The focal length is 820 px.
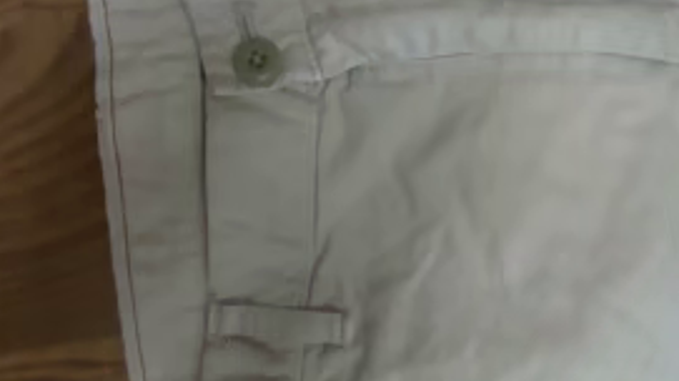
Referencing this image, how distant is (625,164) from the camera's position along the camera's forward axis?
314 mm

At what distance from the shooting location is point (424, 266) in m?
0.318

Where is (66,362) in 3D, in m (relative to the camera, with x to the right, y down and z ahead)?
(-0.110, 0.069, 0.326)

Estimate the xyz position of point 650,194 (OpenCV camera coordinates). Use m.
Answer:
(0.121, 0.002, 0.317)

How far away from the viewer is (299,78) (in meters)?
0.306

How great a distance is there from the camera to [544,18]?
0.303 metres

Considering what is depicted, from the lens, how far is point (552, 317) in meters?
0.323

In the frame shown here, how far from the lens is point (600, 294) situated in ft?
1.055

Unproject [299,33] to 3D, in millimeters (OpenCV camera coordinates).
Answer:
(-15, -57, 303)

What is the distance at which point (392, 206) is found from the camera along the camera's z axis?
12.40 inches

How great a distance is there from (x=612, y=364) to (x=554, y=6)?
0.474 ft

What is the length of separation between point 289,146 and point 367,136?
0.097 ft

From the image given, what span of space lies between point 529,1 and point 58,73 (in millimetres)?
177

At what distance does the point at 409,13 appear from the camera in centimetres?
30.3

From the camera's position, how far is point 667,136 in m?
0.313

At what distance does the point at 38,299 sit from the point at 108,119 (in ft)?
0.256

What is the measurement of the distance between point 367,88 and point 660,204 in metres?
0.123

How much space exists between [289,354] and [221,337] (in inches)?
1.10
